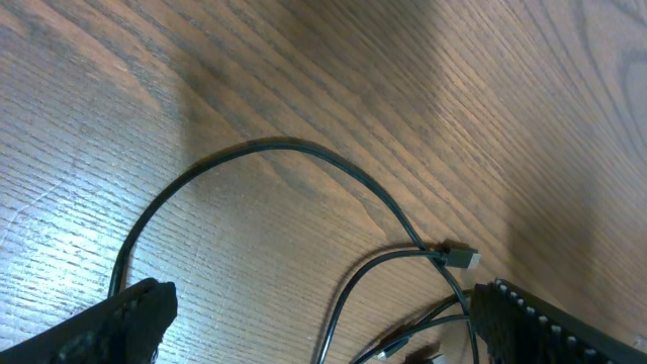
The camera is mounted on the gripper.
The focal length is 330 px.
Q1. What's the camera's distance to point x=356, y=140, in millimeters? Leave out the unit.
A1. 210

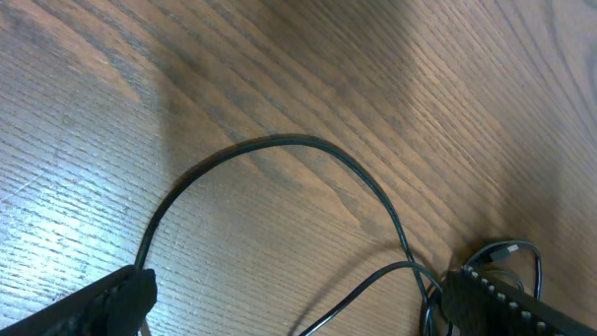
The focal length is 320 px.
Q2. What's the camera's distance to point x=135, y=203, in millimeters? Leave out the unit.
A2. 176

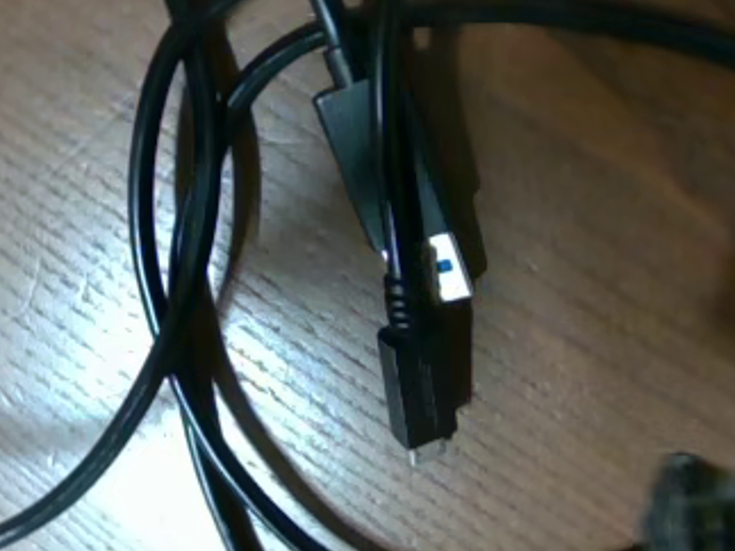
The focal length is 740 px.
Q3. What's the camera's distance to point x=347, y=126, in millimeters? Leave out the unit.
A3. 115

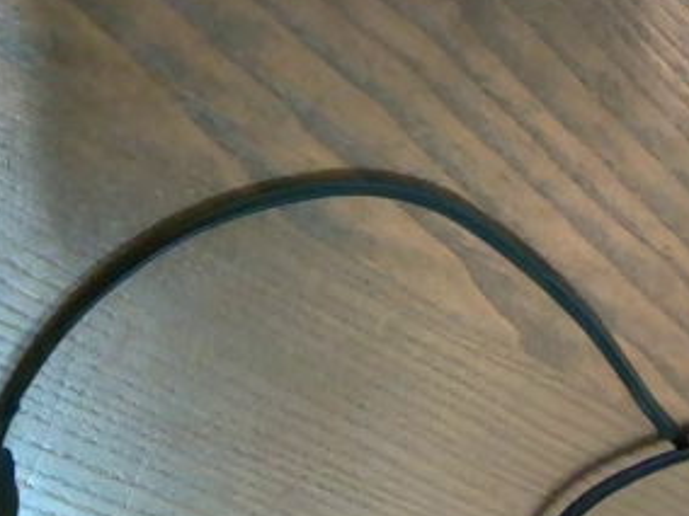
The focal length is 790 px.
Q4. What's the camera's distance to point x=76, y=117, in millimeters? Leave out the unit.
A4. 178

